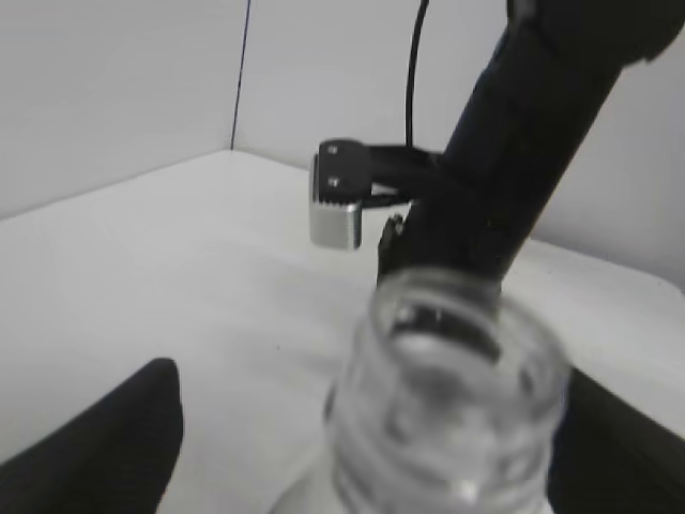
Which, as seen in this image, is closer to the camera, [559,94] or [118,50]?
[559,94]

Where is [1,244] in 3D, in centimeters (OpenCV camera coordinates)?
(-25.6, 0.4, 39.8)

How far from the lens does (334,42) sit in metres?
0.658

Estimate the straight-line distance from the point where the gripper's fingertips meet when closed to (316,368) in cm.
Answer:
22.9

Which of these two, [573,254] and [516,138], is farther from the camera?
[573,254]

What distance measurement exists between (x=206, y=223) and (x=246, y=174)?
0.169 metres

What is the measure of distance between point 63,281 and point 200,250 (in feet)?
0.369

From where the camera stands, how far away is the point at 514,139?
0.752ft

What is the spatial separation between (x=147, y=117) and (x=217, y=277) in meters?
0.246

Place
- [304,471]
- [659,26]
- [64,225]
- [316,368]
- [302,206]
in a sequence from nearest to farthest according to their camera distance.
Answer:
[659,26]
[304,471]
[316,368]
[64,225]
[302,206]

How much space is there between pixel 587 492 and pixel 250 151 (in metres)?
0.700

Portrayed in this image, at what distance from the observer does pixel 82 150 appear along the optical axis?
505mm

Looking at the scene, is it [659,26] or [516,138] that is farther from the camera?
[516,138]

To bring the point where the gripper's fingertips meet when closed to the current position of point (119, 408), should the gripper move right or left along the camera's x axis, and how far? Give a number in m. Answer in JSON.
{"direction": "left", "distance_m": 0.042}

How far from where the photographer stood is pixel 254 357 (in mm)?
339

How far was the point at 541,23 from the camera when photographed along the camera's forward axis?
0.212 meters

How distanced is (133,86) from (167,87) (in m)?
0.053

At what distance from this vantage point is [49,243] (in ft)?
1.359

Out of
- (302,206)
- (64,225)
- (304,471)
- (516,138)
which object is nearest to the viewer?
(516,138)

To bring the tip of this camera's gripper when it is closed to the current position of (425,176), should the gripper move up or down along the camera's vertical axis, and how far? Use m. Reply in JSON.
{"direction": "up", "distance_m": 0.064}

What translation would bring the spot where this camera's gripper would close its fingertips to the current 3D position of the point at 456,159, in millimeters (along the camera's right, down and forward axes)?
(51, -73, 127)

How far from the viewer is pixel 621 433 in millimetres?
85

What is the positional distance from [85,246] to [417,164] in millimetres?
297

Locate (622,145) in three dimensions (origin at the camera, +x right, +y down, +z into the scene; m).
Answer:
(0.309, -0.104, 0.587)

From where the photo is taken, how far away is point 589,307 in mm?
503

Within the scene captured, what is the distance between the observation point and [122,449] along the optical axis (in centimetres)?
9.1

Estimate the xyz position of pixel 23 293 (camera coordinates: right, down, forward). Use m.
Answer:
(-0.211, 0.036, 0.351)
